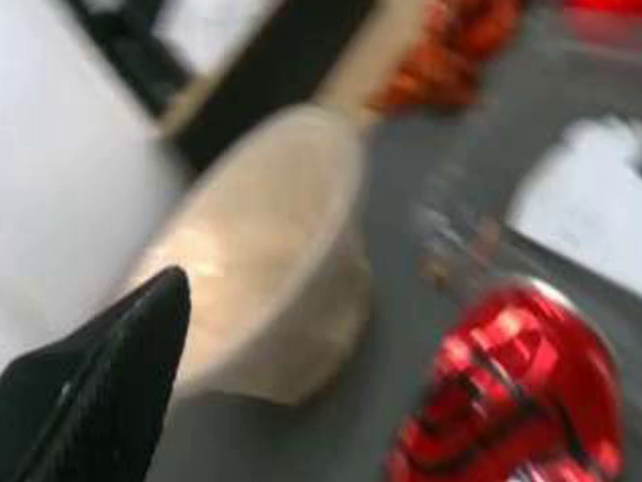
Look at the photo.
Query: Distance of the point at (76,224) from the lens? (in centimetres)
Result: 61.2 centimeters.
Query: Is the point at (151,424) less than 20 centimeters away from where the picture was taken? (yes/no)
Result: Yes.
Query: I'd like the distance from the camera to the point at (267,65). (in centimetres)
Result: 59.5 centimeters.
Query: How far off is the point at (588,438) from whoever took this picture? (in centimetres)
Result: 18.2 centimeters.
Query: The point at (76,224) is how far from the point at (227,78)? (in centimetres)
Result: 16.8 centimeters.
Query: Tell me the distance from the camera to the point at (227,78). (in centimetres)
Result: 57.6 centimeters.
